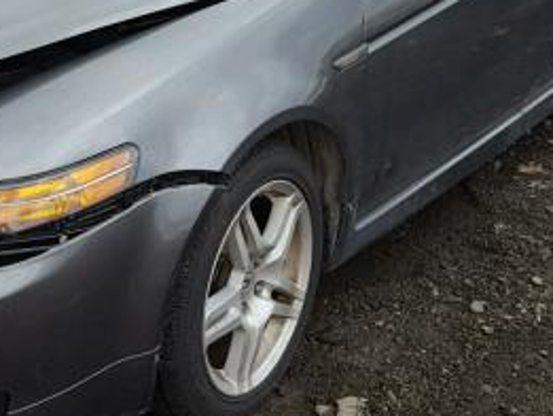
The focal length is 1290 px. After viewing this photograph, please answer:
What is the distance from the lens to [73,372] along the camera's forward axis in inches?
104

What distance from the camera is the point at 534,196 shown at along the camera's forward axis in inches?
187

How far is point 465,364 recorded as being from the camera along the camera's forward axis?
12.0 ft

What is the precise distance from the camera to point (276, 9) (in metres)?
3.11

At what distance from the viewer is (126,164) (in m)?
2.65

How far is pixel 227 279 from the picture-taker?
10.2 ft

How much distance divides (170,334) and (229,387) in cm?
36

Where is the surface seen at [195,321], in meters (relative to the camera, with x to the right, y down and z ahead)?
(-0.18, 0.25, 2.88)

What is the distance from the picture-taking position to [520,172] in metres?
4.95

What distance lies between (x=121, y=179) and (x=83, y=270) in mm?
206

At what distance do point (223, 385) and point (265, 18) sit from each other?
2.88 feet

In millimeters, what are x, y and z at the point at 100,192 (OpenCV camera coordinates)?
(-355, -31, 2601)

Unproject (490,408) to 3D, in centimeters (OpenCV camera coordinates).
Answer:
(54, 51, 345)

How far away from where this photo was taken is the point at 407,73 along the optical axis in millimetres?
3544

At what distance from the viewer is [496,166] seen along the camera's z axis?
498 centimetres
